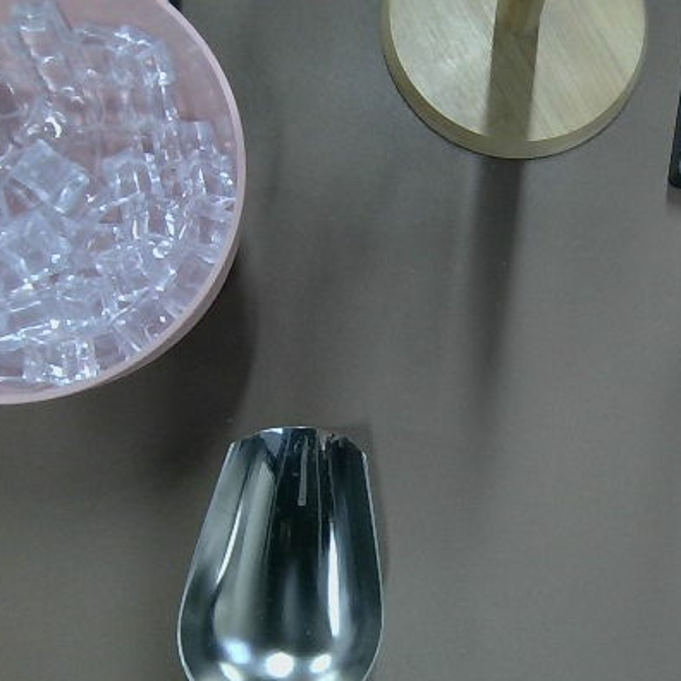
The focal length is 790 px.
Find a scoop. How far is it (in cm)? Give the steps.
Position in the image: (279, 618)
Edge pixels: (181, 606), (376, 645)
Span in the image = √((376 - 181)² + (645 - 606)²) = 199 px
True span ≈ 9.6 cm
Distance = focal length · true span / span in the image = 790 · 9.6 / 199 = 38.1 cm
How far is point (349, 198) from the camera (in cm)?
43.9
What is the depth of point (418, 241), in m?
0.440
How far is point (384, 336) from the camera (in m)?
0.435
